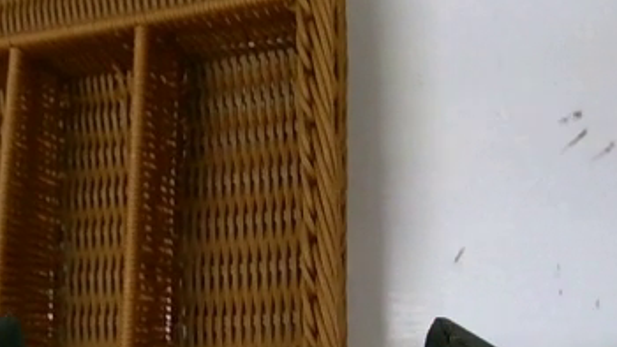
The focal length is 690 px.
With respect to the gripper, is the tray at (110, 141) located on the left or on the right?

left

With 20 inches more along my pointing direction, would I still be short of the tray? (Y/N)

N

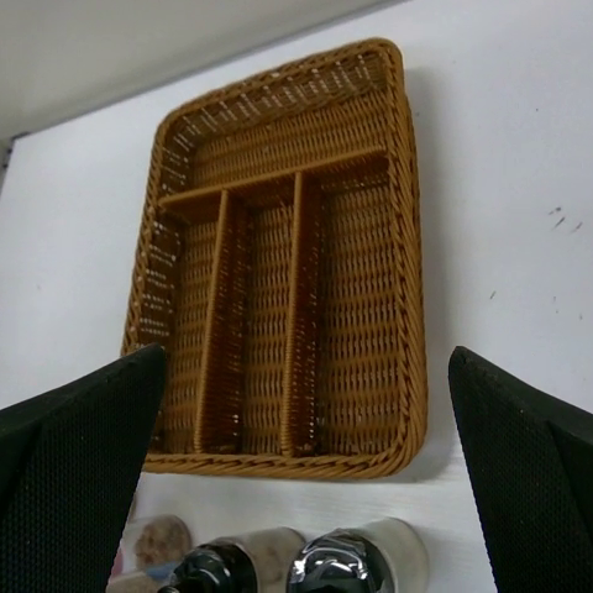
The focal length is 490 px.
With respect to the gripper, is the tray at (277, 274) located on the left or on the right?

left

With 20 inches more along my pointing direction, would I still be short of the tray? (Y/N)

N

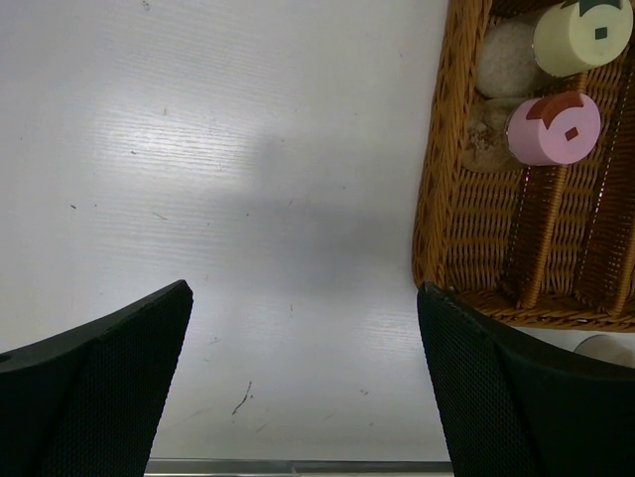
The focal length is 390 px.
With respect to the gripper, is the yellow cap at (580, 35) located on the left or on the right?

right

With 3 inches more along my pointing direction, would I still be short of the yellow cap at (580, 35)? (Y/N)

Y

